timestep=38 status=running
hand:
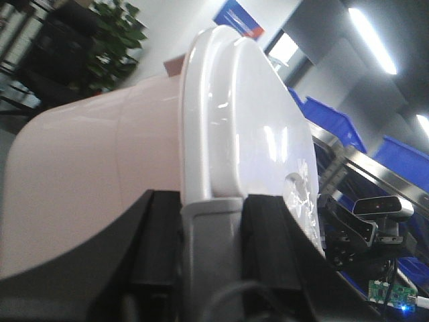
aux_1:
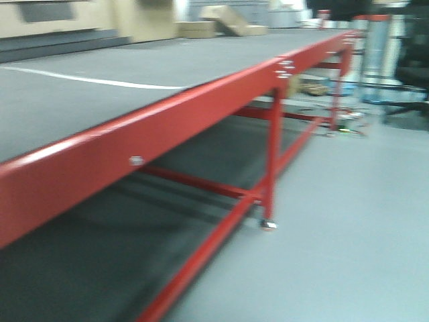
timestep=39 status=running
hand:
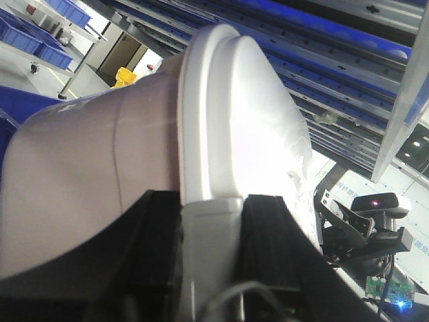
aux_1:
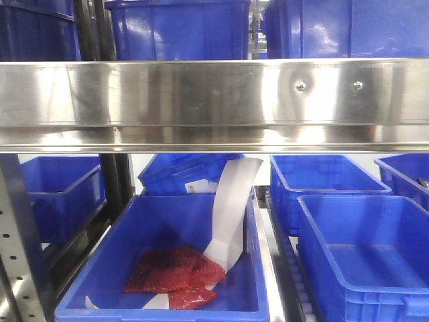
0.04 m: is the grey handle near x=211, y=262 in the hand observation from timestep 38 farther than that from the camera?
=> yes
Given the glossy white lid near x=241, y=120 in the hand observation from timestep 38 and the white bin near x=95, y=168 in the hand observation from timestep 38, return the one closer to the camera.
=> The glossy white lid is nearer the lens.
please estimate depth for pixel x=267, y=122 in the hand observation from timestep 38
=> It's roughly 0.157 m from the lens.
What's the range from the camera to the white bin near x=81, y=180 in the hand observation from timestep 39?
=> Its depth is about 0.166 m.
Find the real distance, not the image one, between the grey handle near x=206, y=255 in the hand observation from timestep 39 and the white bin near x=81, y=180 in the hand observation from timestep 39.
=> About 0.092 m.
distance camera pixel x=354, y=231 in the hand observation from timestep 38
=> It's 0.375 m away.
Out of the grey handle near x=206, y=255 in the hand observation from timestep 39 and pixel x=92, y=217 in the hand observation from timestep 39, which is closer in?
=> The grey handle near x=206, y=255 in the hand observation from timestep 39, by the look of it.
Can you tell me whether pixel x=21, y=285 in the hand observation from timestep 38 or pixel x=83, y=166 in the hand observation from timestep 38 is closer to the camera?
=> I'd say pixel x=21, y=285 in the hand observation from timestep 38.
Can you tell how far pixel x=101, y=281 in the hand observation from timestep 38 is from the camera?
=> Somewhere near 0.065 m.
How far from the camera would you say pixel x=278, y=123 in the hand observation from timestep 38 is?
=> I'd say 0.172 m.
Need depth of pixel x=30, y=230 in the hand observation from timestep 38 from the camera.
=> Its depth is about 0.185 m.
